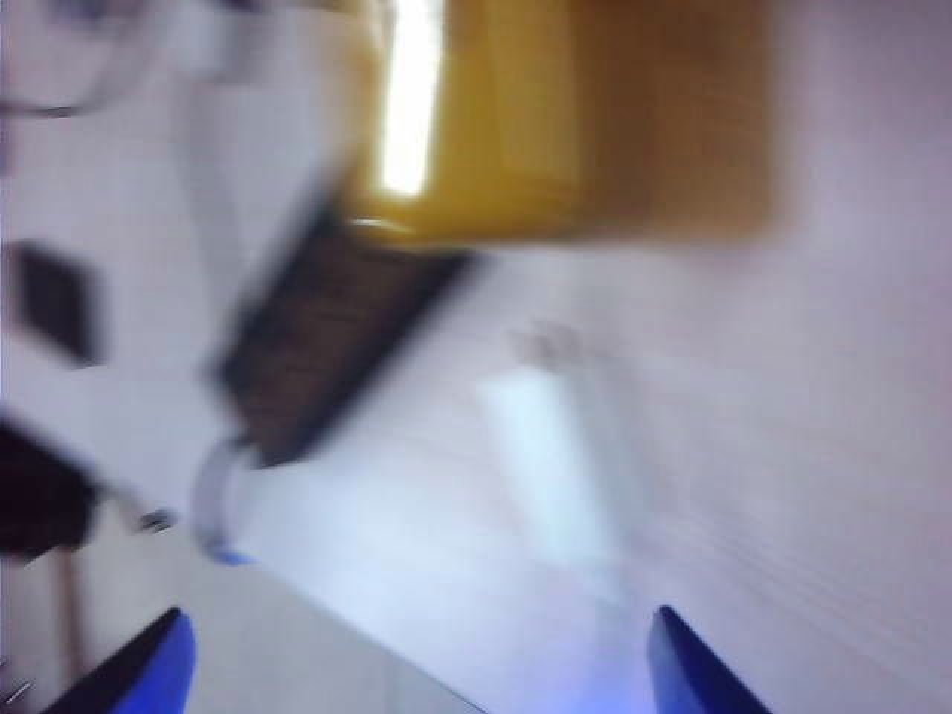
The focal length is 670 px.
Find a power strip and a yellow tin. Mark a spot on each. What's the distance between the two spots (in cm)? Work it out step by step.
Power strip: at (329, 350), depth ≈ 32.0 cm
Yellow tin: at (565, 121), depth ≈ 12.2 cm
Offset in the image plane ≈ 9.7 cm
Depth offset = 32.0 - 12.2 = 19.8 cm
Total distance = sqrt(offset in the image plane^2 + depth offset^2) = sqrt(9.7^2 + 19.8^2) = 22.0 cm
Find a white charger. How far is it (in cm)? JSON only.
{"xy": [543, 469], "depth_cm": 28.8}
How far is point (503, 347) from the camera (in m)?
0.29
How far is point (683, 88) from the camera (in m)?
0.23
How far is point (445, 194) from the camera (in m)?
0.13
